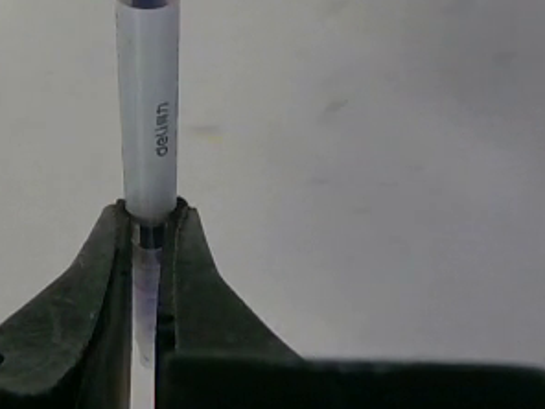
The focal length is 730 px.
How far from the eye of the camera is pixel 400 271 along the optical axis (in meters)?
0.30

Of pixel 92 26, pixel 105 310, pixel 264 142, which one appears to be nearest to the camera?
pixel 105 310

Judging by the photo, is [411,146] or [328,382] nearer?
[328,382]

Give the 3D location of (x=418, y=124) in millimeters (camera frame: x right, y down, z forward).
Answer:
(52, -29, 268)

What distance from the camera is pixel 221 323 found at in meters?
0.09

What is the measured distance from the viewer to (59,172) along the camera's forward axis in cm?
27.2

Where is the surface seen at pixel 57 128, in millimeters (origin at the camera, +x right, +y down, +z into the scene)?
(-80, -28, 262)

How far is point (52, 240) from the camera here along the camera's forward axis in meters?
0.29

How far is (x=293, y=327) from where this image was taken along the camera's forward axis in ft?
1.02

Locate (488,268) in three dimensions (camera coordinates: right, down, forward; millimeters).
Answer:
(83, 24, 299)

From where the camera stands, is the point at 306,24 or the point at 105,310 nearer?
the point at 105,310

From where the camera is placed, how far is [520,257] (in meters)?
0.30

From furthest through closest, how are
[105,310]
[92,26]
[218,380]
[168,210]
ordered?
1. [92,26]
2. [168,210]
3. [105,310]
4. [218,380]

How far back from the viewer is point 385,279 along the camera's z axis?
0.986 ft

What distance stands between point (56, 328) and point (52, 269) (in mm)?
219

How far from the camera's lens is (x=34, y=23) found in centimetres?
24.2

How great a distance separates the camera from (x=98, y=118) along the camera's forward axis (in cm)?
26.1

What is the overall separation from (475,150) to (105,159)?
0.14 m

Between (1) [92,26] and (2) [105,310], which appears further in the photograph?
(1) [92,26]

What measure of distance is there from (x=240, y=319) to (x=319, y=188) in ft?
0.63

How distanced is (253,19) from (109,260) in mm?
156

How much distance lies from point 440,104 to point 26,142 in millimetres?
153

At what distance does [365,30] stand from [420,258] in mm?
96
